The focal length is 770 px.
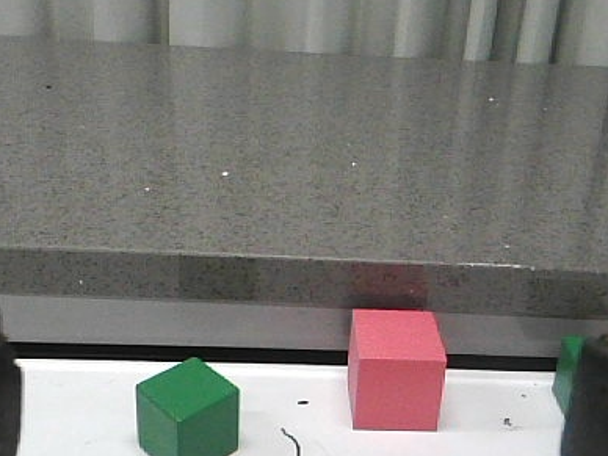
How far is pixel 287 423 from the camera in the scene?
0.54 meters

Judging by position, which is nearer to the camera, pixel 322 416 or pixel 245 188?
pixel 322 416

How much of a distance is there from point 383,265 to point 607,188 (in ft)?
0.88

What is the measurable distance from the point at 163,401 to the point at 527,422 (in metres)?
0.26

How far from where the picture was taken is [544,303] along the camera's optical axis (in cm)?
57.9

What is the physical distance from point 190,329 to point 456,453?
0.21 metres

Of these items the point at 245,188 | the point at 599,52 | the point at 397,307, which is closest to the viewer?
the point at 397,307

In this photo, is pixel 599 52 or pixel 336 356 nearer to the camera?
pixel 336 356

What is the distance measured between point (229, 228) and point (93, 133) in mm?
248

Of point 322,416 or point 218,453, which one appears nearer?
point 218,453

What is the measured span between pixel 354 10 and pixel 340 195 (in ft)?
1.72

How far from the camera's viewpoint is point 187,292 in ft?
1.89

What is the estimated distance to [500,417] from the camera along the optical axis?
21.96 inches

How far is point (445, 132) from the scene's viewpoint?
32.47 inches

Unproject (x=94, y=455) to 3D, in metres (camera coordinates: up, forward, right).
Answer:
(-0.147, 0.507, -0.135)

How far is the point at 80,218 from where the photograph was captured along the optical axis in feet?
1.97

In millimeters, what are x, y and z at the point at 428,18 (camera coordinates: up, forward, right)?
(301, 1093, 179)

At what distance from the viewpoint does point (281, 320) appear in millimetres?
588

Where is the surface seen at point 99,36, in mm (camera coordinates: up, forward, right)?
(275, 1101, -294)

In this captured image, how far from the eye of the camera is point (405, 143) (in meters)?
0.79

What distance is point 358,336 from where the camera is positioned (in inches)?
21.03

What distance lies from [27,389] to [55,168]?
8.23 inches

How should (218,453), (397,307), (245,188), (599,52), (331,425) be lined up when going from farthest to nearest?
1. (599,52)
2. (245,188)
3. (397,307)
4. (331,425)
5. (218,453)
